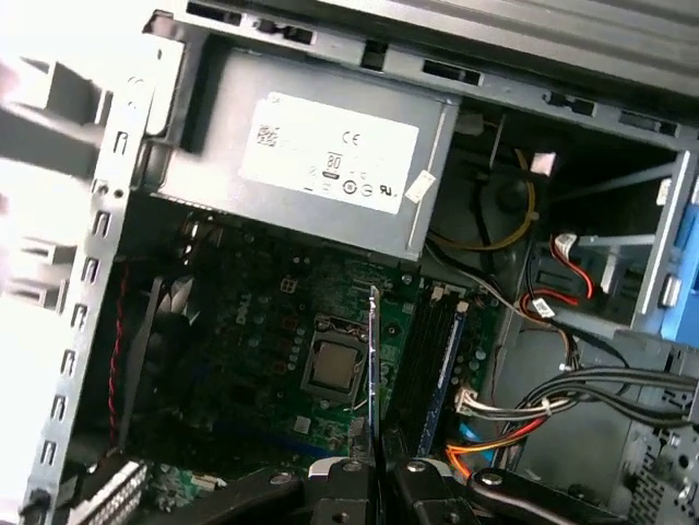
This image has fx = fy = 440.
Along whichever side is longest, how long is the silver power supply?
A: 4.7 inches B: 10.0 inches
A
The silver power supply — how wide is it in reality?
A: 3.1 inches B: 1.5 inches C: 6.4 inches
A
